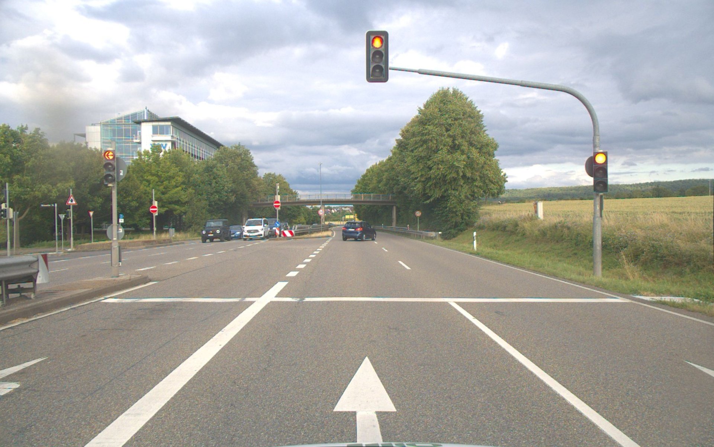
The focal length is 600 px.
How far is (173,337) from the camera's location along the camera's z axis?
8.13 meters

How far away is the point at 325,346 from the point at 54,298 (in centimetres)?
655

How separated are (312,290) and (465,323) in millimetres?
5006

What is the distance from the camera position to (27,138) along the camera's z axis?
2261 inches

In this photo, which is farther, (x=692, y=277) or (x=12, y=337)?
(x=692, y=277)

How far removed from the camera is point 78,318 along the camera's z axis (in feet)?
31.6

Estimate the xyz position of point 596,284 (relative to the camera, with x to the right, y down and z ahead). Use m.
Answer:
(5.76, 1.51, 14.80)

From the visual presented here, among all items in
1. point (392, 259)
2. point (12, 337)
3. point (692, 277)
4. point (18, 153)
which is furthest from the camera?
point (18, 153)

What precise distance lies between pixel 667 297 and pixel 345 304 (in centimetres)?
699

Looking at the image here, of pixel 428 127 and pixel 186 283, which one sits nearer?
pixel 186 283

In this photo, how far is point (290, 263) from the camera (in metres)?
22.0

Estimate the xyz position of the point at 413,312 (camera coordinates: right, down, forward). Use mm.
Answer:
(852, 1491, 10152)

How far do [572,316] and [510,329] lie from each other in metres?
1.83

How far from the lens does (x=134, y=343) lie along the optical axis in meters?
7.65

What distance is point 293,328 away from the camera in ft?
28.3

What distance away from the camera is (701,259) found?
1734 centimetres

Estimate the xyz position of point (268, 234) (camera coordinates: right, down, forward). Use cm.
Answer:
(-900, 134, 5751)

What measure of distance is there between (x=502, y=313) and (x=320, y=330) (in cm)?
343

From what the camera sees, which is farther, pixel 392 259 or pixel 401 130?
pixel 401 130

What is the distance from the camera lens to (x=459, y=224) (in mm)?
54570

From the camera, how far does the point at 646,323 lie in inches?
355

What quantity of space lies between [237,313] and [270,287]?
420 centimetres

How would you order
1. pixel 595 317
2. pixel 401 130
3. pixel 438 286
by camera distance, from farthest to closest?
pixel 401 130 → pixel 438 286 → pixel 595 317
